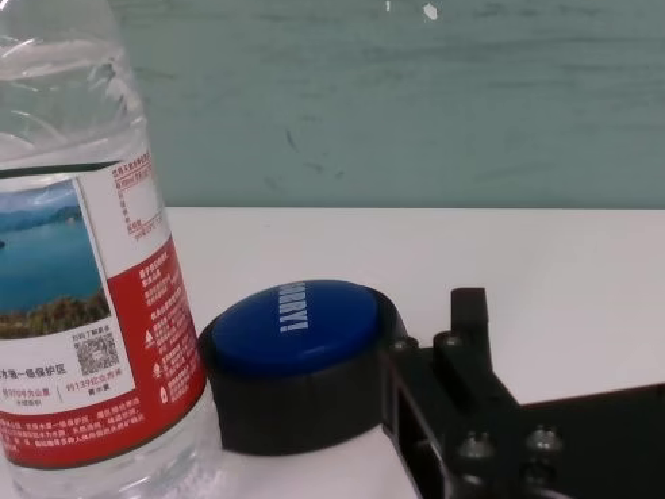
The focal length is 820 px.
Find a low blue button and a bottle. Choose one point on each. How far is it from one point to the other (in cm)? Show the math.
Low blue button: at (295, 329), depth ~ 30.0 cm
Bottle: at (110, 414), depth ~ 23.6 cm
Offset in the image plane ~ 4.3 cm
Depth offset = 30.0 - 23.6 = 6.4 cm
Total distance = sqrt(offset in the image plane**2 + depth offset**2) = sqrt(4.3**2 + 6.4**2) = 7.7 cm
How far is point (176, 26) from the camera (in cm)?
53.1
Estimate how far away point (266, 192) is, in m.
0.556
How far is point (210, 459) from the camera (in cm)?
27.3
